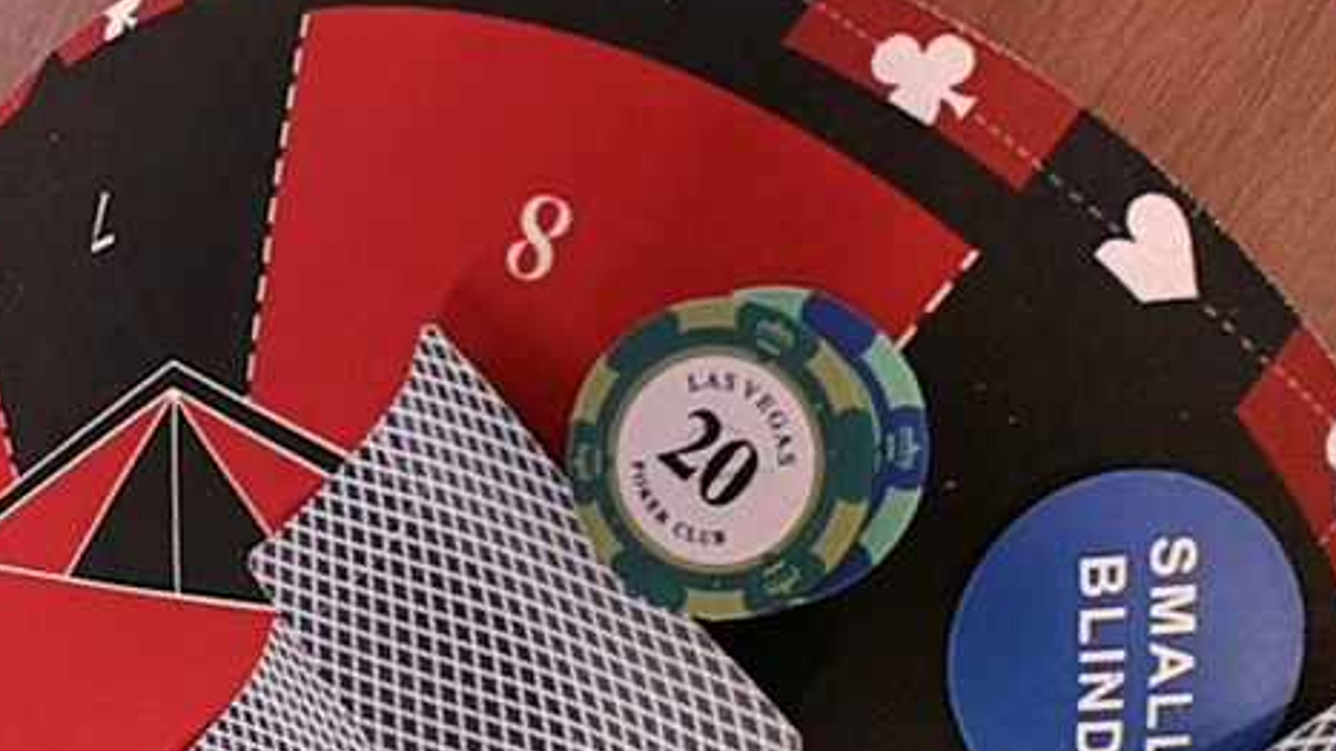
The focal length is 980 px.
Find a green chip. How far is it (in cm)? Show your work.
Position in the image: (718, 428)
Edge pixels: (723, 299), (723, 617)
Apparent size = 617 - 299 = 318 px
Real size ≈ 3.9 cm
Depth = focal length · real size / apparent size = 980 · 3.9 / 318 = 12.0 cm
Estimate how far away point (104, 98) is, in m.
0.214
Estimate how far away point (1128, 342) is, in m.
0.113
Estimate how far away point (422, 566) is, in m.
0.154
